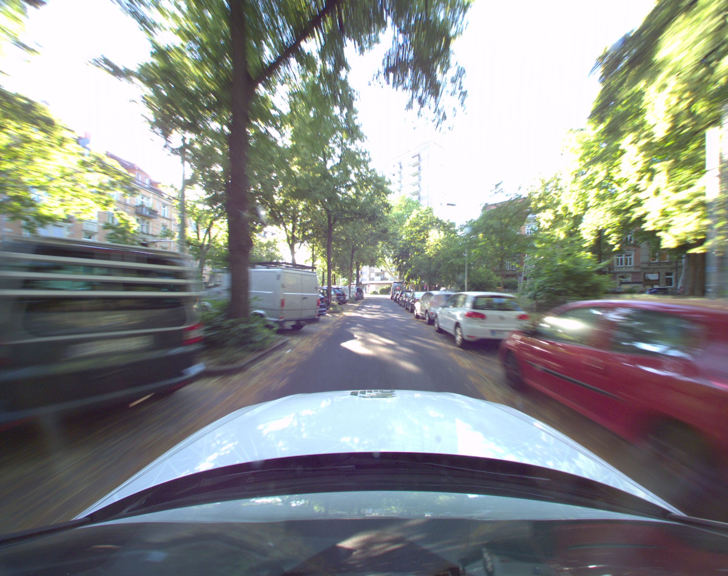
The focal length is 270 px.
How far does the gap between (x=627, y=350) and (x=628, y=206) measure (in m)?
23.6

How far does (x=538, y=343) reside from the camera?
364cm

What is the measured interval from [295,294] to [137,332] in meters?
5.67

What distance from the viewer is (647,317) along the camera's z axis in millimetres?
2455

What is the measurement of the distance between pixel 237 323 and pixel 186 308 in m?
2.84

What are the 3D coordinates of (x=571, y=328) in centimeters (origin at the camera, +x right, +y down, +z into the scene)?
(238, 49, 319)

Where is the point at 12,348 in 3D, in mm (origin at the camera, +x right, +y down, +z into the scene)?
(-3007, 511, 2295)

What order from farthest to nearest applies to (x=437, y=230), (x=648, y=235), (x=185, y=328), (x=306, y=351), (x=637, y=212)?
1. (x=437, y=230)
2. (x=648, y=235)
3. (x=637, y=212)
4. (x=306, y=351)
5. (x=185, y=328)

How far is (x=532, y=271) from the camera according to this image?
15.4 metres

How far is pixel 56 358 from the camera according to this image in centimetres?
249

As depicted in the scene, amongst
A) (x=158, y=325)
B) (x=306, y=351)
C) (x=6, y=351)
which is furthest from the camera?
(x=306, y=351)

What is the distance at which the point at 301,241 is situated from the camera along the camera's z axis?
28371mm

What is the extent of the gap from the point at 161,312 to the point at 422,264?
87.9ft

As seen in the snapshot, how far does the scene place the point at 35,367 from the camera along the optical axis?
240 cm

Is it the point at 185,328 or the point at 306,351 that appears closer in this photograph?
the point at 185,328

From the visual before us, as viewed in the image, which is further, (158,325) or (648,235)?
(648,235)

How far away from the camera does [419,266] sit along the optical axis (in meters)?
29.4

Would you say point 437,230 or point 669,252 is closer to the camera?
point 669,252

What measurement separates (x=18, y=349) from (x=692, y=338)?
5.39 m

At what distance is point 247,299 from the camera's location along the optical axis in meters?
6.19

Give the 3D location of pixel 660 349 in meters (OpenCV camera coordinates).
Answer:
(2.32, 0.49, 2.16)

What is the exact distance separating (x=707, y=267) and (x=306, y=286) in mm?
12804

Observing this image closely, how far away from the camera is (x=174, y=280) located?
3.21m
